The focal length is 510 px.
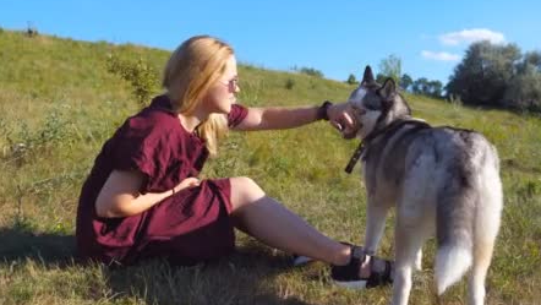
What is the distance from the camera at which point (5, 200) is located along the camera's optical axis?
439cm

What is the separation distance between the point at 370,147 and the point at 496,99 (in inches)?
940

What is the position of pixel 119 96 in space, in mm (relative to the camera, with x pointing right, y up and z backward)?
(-3497, 1302, -11802)

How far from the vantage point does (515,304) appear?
3.04 metres

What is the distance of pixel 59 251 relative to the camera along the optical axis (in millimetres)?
3427

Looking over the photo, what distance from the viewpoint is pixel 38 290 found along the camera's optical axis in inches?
108

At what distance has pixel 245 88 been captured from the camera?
23.0 ft

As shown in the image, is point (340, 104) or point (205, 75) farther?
point (340, 104)

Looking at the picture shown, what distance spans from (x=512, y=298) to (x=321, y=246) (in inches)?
47.4

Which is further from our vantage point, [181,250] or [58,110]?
[58,110]

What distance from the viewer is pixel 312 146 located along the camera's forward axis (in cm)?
752

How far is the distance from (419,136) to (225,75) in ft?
3.72

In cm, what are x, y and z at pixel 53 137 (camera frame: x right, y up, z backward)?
(-251, 17, -590)

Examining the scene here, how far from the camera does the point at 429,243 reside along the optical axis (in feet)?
12.7

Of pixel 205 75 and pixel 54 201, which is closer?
pixel 205 75

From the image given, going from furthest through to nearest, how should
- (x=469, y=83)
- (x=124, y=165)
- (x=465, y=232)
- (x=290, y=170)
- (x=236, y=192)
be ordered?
(x=469, y=83), (x=290, y=170), (x=236, y=192), (x=124, y=165), (x=465, y=232)

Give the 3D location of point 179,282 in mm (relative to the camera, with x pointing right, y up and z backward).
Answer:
(-534, -760, -2991)

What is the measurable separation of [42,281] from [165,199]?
819mm

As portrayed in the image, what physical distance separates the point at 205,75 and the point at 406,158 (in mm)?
1198

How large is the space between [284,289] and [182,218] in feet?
2.46

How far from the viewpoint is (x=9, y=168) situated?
533 cm

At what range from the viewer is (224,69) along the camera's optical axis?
2926 millimetres

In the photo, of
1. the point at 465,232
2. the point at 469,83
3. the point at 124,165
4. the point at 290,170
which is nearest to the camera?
the point at 465,232
